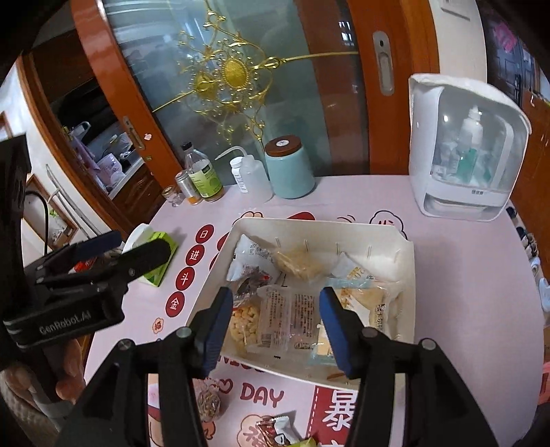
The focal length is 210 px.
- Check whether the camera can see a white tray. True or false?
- true
